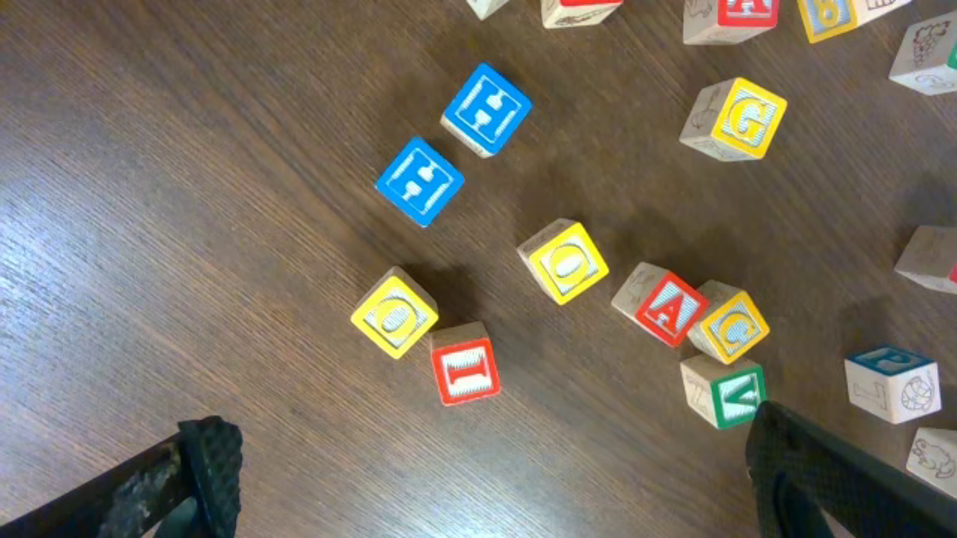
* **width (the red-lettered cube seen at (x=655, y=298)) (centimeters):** 3.9
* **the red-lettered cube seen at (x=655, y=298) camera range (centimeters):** 24.3
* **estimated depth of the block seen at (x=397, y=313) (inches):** 9.0
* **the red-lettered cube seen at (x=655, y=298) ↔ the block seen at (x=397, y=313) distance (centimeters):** 12.8
